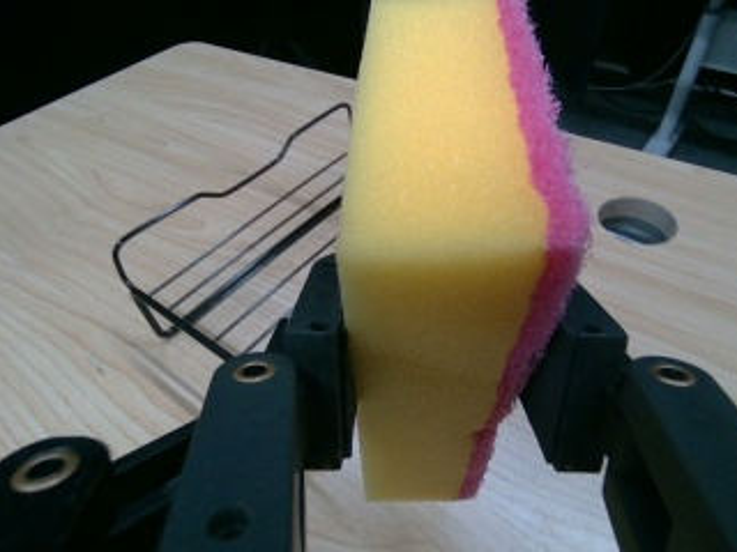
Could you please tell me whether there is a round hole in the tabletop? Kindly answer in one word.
Yes
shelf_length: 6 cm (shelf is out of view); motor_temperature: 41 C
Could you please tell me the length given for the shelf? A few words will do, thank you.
6 cm
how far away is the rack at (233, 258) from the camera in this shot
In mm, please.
Close to 336 millimeters.
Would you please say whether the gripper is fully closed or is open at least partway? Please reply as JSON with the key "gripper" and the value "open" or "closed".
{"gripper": "open"}
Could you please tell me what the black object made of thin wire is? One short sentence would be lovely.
It is a wire rack.
